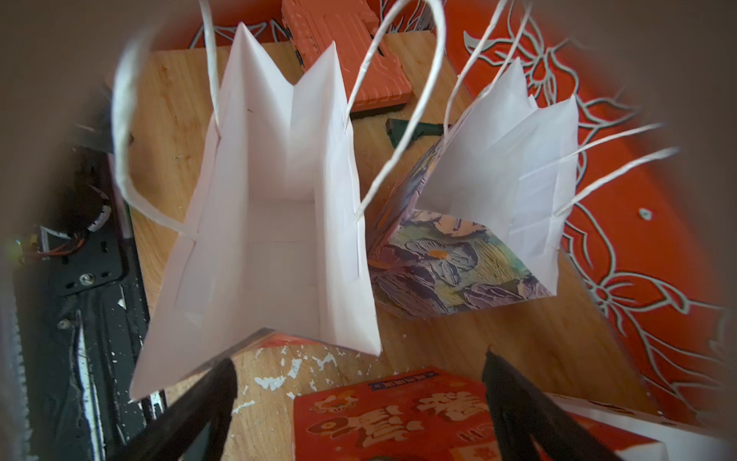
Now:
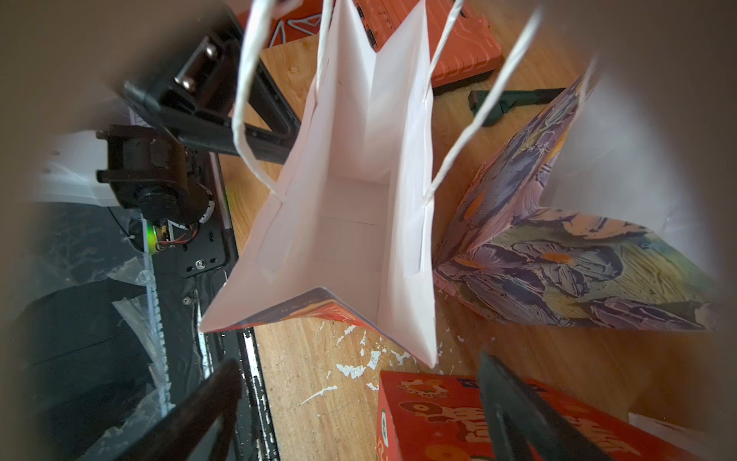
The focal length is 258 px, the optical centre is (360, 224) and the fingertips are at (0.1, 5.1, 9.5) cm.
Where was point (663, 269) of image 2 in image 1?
[498, 257]
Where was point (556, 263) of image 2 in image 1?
[439, 259]
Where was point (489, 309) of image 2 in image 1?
[399, 307]
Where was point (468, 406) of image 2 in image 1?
[373, 409]
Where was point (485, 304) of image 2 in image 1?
[395, 303]
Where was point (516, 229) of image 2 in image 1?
[404, 229]
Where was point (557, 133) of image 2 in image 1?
[435, 156]
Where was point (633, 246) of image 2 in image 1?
[480, 241]
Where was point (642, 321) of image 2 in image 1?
[493, 300]
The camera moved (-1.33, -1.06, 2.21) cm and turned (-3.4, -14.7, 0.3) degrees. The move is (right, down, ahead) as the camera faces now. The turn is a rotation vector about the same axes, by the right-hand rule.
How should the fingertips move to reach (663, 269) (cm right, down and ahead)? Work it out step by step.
Same point in image 1: (498, 257)
Lens distortion: small
Corrected for the turn = (498, 257) rotated by (3.4, 14.7, -0.3) degrees = (598, 245)
Parallax in x = 598 - 663 = -65 px
Pixels from centre = 598 - 360 = 238 px
Depth = (focal length × move right - pixels from centre × move ahead) / parallax = (258 × (-1.33) - 238 × 2.21) / (-65) = (-343.14 - 525.98) / (-65) = -869.12 / (-65) = 13.4 cm
Right of the camera ≈ 15.8 cm
Down from the camera ≈ 2.2 cm
From the fingertips = (right, down, depth) - fingertips = (15.8, 2.2, 13.4) - (0.1, 5.1, 9.5) = (15.7, -2.9, 3.9) cm
Is that point where the fingertips would close? no
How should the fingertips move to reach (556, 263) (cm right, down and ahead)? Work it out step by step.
Same point in image 1: (439, 259)
Lens distortion: small
Corrected for the turn = (439, 259) rotated by (3.4, 14.7, -0.3) degrees = (519, 246)
Parallax in x = 519 - 556 = -37 px
Pixels from centre = 519 - 360 = 159 px
Depth = (focal length × move right - pixels from centre × move ahead) / parallax = (258 × (-1.33) - 159 × 2.21) / (-37) = (-343.14 - 351.39) / (-37) = -694.53 / (-37) = 18.8 cm
Right of the camera ≈ 14.3 cm
Down from the camera ≈ 2.6 cm
From the fingertips = (right, down, depth) - fingertips = (14.3, 2.6, 18.8) - (0.1, 5.1, 9.5) = (14.2, -2.5, 9.3) cm
Is that point where the fingertips would close? no
